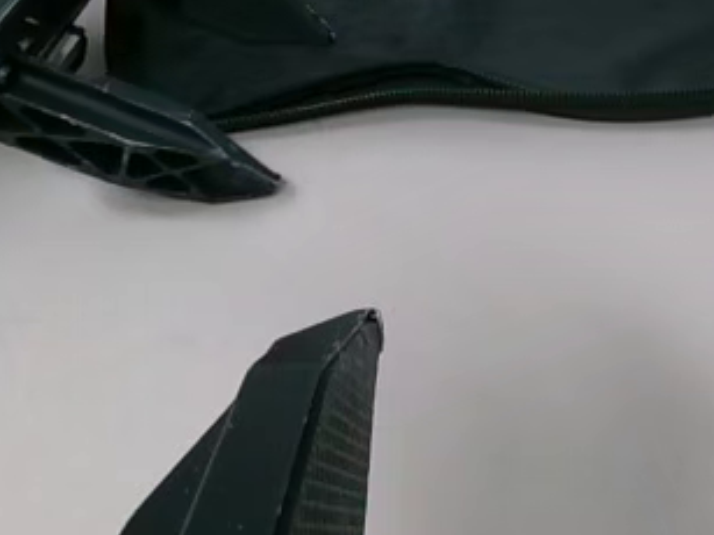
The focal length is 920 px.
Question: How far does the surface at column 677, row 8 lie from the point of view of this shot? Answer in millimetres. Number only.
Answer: 278

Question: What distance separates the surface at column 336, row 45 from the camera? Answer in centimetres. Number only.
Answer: 29.0

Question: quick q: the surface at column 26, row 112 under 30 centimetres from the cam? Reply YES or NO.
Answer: YES.

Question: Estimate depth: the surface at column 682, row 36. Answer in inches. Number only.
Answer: 10.5

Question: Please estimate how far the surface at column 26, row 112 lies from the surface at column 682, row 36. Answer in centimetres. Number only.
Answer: 18.8

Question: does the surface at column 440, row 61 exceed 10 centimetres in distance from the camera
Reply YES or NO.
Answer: YES.

